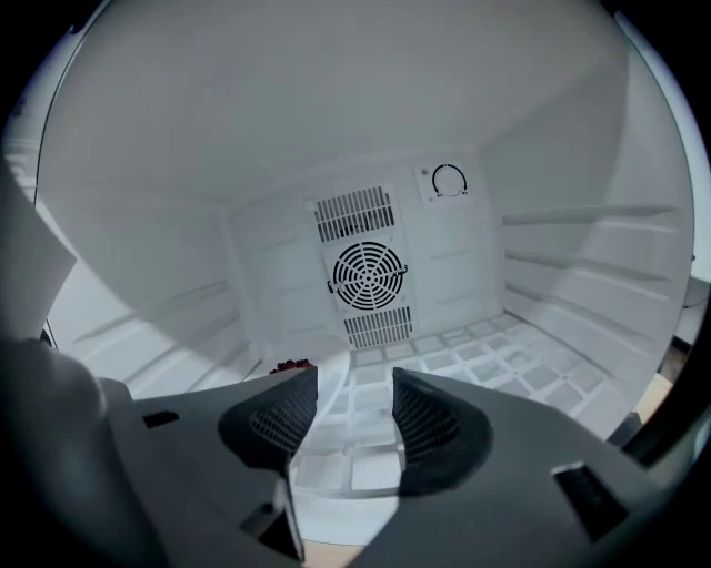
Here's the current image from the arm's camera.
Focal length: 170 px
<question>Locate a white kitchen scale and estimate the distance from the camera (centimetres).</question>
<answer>The camera can't see the white kitchen scale from here.</answer>
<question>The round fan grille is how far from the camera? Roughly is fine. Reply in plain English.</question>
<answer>It's about 19 centimetres away.</answer>
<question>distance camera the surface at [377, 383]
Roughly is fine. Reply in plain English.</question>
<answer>Approximately 14 centimetres.</answer>
